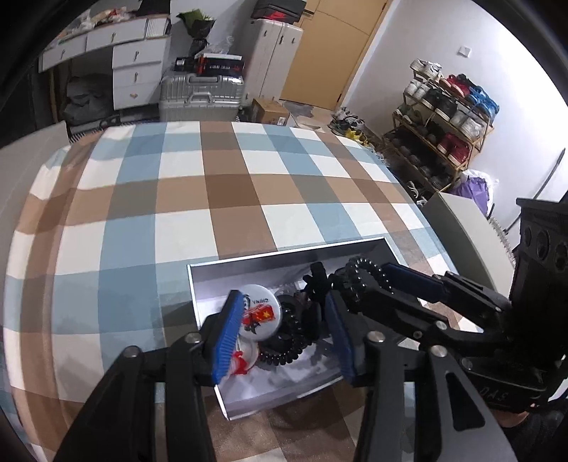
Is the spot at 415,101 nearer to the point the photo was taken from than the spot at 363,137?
Yes
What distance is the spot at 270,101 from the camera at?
123.6 cm
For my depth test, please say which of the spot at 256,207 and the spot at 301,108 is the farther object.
The spot at 301,108
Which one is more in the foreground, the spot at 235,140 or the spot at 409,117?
The spot at 235,140
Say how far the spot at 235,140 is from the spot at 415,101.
148.4 cm
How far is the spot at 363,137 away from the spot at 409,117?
40.1 cm
